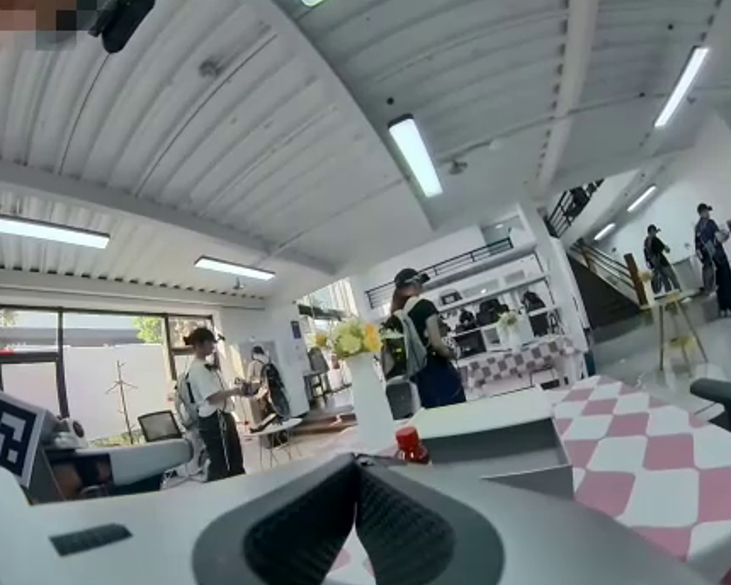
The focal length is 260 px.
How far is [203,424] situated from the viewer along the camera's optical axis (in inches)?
64.79

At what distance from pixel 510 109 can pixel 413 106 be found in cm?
107.3

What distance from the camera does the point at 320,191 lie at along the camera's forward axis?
2.82m

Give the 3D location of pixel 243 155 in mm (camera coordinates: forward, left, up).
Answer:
(2029, 1048, 1231)

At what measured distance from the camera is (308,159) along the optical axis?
231.9 centimetres

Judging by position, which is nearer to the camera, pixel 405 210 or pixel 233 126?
pixel 233 126

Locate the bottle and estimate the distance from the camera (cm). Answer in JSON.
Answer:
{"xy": [410, 443], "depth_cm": 30.4}

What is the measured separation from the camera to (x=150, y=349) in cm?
324.7

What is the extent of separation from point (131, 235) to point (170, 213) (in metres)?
0.70

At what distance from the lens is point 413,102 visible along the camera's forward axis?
1.99m

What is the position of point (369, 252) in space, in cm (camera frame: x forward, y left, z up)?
(462.7, -7.8, 72.2)

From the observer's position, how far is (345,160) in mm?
2483

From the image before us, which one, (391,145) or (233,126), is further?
(391,145)

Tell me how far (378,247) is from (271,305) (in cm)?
250.7

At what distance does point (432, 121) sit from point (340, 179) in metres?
1.10

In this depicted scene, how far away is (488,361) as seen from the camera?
77.35 inches

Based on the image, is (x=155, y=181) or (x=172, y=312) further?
(x=172, y=312)

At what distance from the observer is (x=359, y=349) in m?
0.62
